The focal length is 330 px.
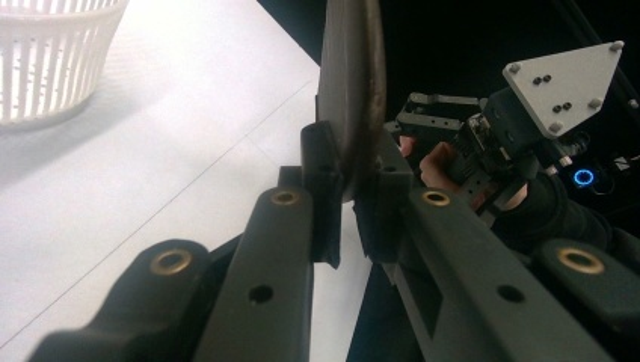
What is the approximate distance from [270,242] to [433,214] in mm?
37

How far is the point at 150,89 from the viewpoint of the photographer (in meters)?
0.294

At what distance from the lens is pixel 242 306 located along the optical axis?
0.053 m

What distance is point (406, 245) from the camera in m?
0.085

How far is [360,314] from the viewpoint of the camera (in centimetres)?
32.5

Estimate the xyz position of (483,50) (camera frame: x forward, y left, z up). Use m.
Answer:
(0.932, -0.468, 0.375)

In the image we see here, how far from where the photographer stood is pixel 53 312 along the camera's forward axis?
17.9 cm

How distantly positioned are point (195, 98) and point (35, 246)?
0.185 meters

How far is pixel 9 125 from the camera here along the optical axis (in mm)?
208

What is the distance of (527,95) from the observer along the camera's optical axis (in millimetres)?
211

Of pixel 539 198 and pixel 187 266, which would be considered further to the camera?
pixel 539 198

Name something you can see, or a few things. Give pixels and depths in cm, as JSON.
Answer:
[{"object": "basket", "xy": [46, 61], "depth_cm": 18.0}]

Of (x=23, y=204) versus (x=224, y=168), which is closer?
(x=23, y=204)

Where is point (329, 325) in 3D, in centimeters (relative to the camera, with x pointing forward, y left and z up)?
(29.4, -0.9, -13.0)

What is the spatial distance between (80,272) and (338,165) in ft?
0.630

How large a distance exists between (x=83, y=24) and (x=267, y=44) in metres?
0.309

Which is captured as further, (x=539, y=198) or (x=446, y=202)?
(x=539, y=198)

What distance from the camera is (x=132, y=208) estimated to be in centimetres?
23.3
